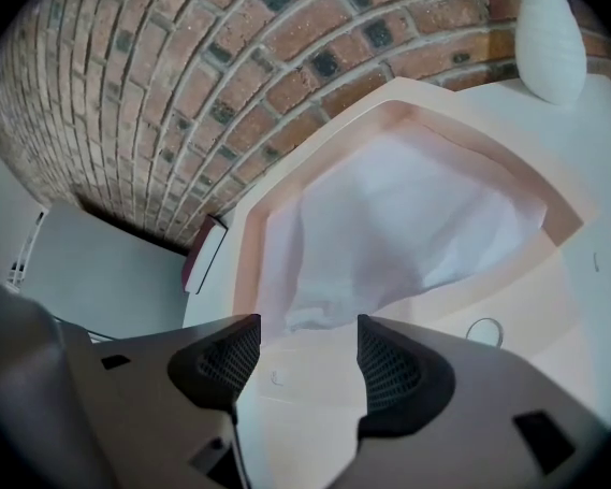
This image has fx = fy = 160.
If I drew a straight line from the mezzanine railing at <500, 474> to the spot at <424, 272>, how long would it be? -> I can't see the mezzanine railing here.
Can you see a shallow beige box? Answer yes or no. -> yes
